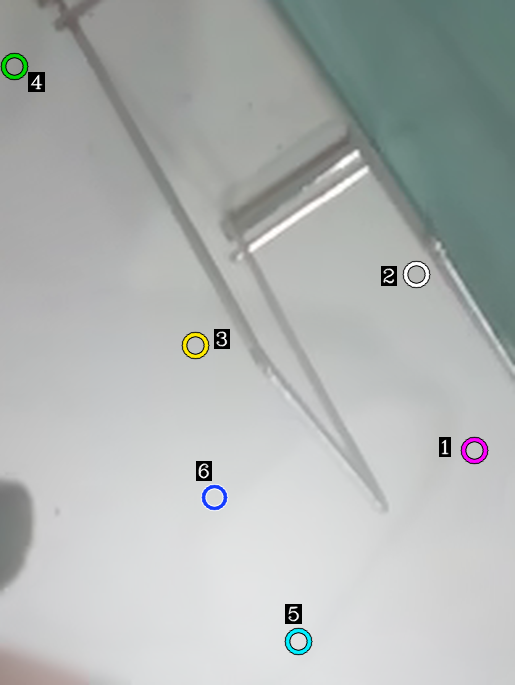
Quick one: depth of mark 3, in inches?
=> 16.6
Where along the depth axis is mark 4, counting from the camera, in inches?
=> 13.7
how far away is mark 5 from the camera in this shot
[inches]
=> 20.5
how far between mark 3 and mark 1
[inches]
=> 4.3
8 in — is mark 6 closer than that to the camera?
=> No.
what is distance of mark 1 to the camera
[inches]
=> 19.1
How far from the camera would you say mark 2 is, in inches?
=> 16.9
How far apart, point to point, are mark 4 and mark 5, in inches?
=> 9.5
